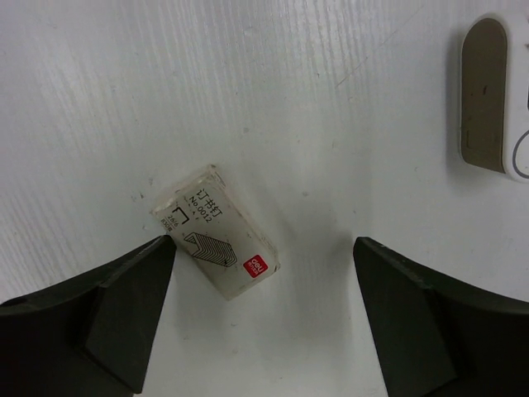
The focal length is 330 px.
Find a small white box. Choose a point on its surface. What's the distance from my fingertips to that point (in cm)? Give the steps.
Where the fingertips would meet: at (261, 242), depth ≈ 14.9 cm
Small white box: at (197, 212), depth ≈ 13.2 cm
Forward = object depth - fingertip depth = 13.2 - 14.9 = -1.7 cm
Right of the fingertips ≈ -2.6 cm
Down from the fingertips ≈ -1.4 cm
Straight-line distance = √(forward² + right² + down²) = √((-1.7)² + (-2.6)² + (-1.4)²) = 3.4 cm
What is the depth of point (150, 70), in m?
0.128
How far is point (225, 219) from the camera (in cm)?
13.5
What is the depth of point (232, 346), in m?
0.170
